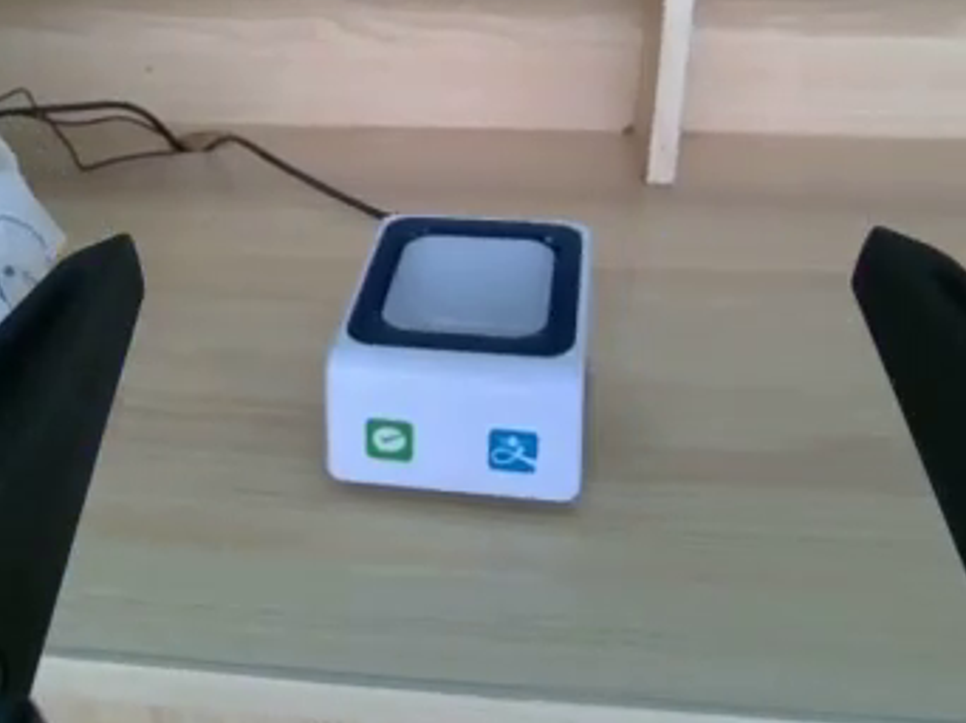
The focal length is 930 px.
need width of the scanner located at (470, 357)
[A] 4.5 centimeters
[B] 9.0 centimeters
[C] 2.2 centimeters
[B] 9.0 centimeters
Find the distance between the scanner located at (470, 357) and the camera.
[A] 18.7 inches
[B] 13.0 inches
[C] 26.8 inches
[B] 13.0 inches
